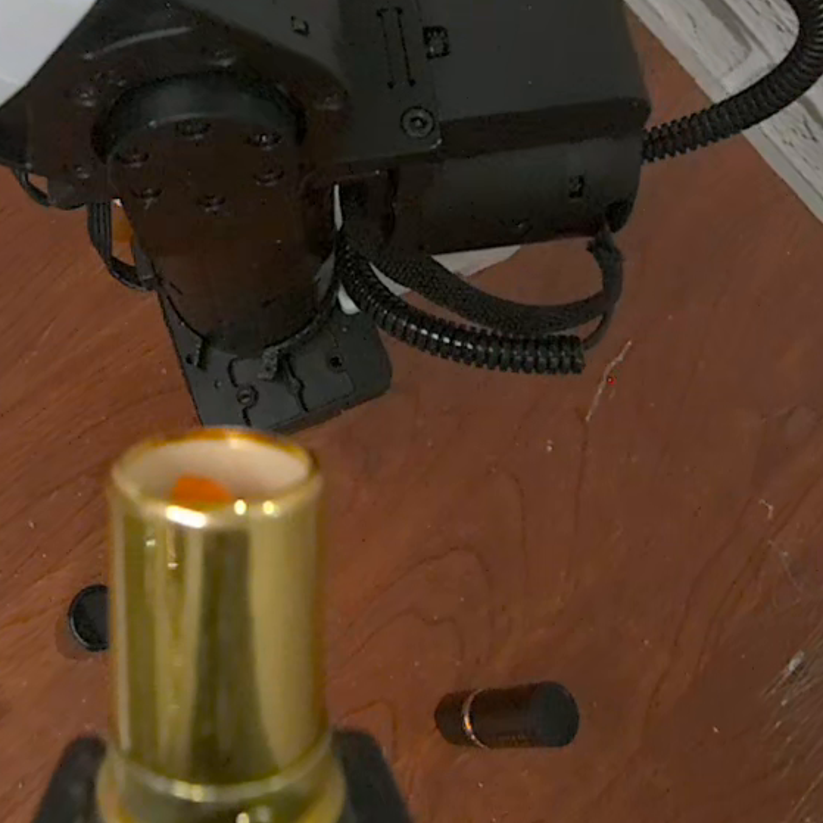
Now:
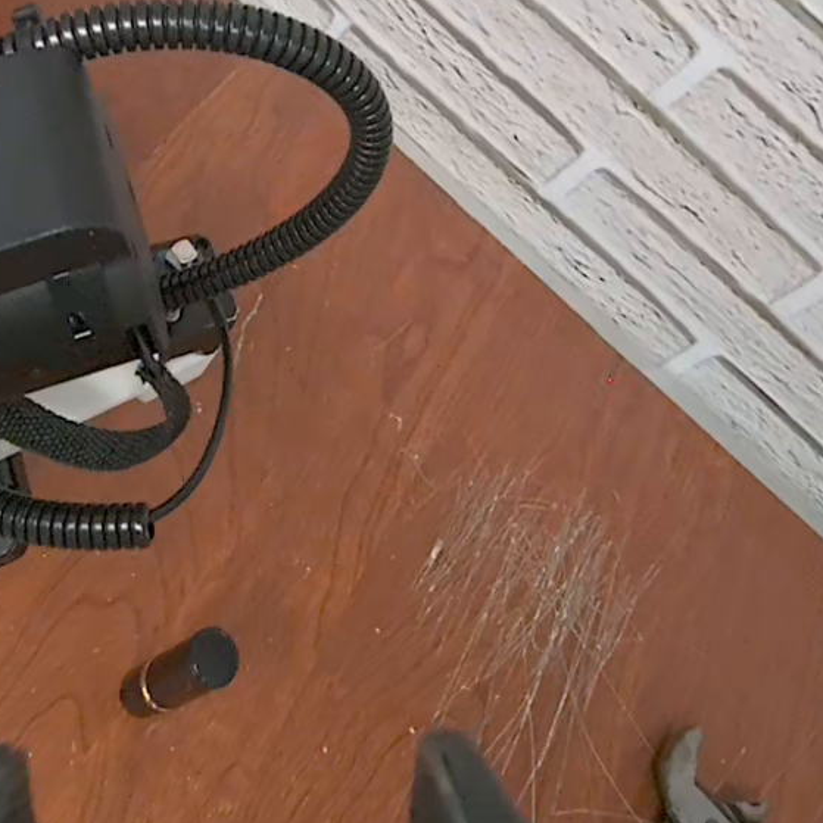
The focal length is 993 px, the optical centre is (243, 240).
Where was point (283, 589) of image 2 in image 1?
[614, 655]
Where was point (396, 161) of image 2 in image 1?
[801, 220]
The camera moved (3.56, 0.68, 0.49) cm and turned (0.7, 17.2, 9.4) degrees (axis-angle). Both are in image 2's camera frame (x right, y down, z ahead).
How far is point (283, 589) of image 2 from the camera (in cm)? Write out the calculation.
Same point in image 1: (614, 655)
Lens distortion: small, but non-square pixels can throw off triangulation
Depth ≈ 47.0 cm
